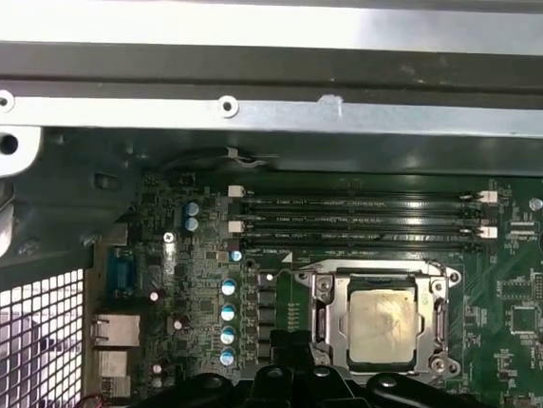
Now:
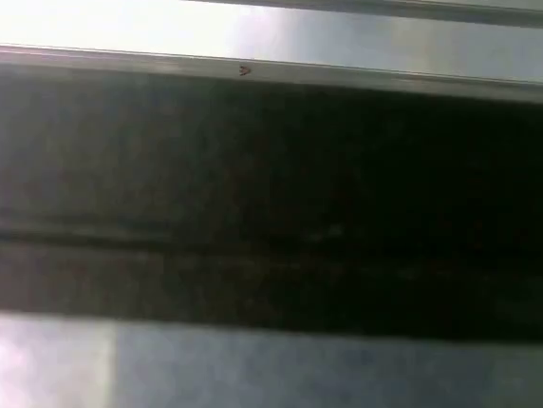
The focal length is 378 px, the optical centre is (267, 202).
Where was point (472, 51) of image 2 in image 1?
[515, 35]
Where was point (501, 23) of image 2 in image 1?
[537, 11]
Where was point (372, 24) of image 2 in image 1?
[440, 17]
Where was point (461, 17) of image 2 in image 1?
[507, 9]
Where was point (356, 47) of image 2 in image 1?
[429, 35]
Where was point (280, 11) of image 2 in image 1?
[371, 11]
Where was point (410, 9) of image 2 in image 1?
[468, 4]
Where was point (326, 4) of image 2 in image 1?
[405, 3]
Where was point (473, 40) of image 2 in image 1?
[516, 26]
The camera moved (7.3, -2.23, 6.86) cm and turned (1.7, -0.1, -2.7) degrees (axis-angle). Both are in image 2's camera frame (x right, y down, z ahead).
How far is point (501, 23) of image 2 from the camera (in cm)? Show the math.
Same point in image 1: (537, 11)
Lens distortion: small
Corrected for the turn = (537, 11) rotated by (-1.7, 0.1, 2.7) degrees = (543, 37)
Shift in x = 543 - 501 = 42 px
Pixels from centre = 543 - 267 = 276 px
Depth = (focal length * move right - pixels from centre * move ahead) / shift = (378 * 7.3 - 276 * 6.86) / 42 = (2759.4 - 1893.36) / 42 = 866.04 / 42 = 20.6 cm
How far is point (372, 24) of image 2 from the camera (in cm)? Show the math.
Same point in image 1: (440, 17)
Lens distortion: small
Corrected for the turn = (440, 17) rotated by (-1.7, 0.1, 2.7) degrees = (447, 39)
Shift in x = 447 - 372 = 75 px
Pixels from centre = 447 - 267 = 180 px
Depth = (focal length * move right - pixels from centre * move ahead) / shift = (378 * 7.3 - 180 * 6.86) / 75 = (2759.4 - 1234.8) / 75 = 1524.6 / 75 = 20.3 cm
